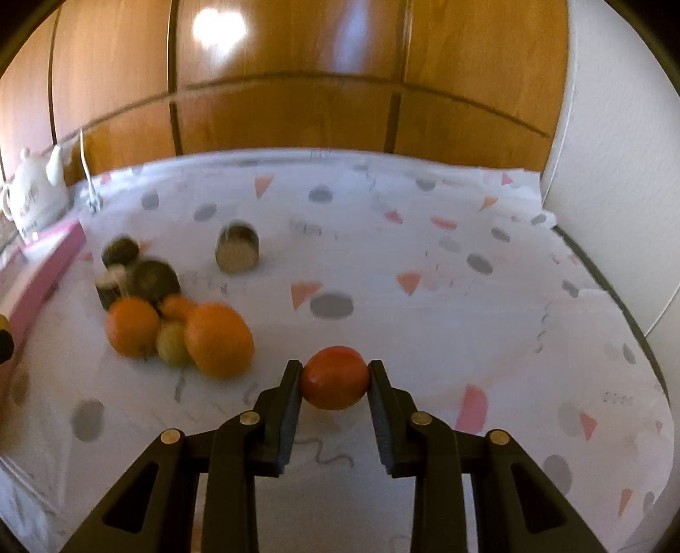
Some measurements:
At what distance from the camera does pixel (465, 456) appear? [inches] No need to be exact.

2

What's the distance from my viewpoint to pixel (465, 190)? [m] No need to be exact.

0.33

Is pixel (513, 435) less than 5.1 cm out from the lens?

No.

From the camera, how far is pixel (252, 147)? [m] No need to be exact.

0.41

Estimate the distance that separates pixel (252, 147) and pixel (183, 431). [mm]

440

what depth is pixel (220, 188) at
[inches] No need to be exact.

12

